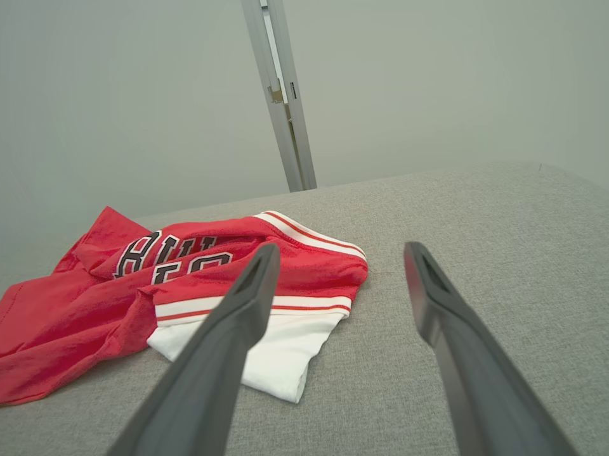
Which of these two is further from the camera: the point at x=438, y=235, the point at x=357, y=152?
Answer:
the point at x=357, y=152
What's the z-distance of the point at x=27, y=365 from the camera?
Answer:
26.3 centimetres
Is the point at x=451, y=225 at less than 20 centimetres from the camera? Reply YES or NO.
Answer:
NO
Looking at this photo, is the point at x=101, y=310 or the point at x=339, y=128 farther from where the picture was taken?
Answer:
the point at x=339, y=128
